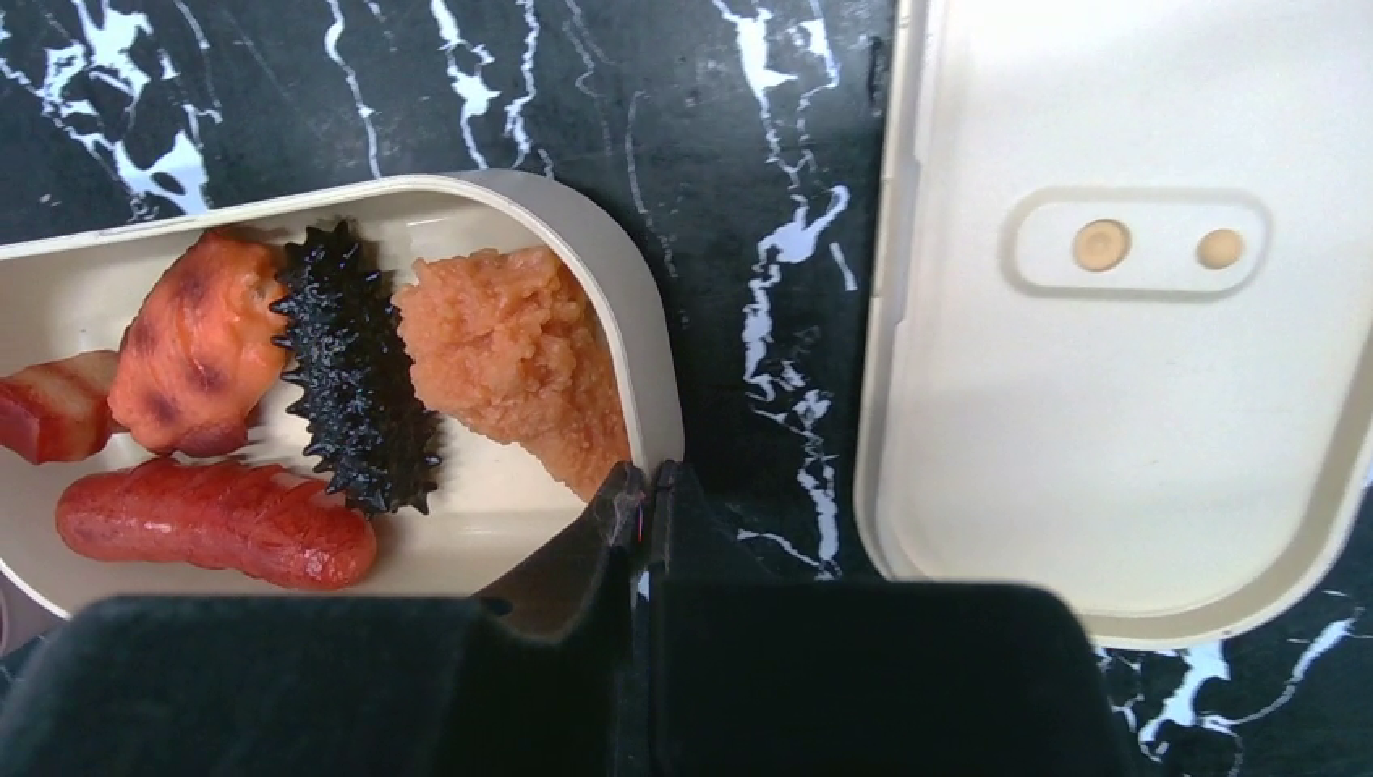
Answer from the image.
Centring the red sausage at [225, 513] horizontally in the photo means moving it to the right.
In image terms, the vertical direction the white inner lid at [1117, 381] must move to reach the red sausage at [225, 513] is down.
Left/right direction to push the red sausage at [225, 513] to the white inner lid at [1117, 381]: right.
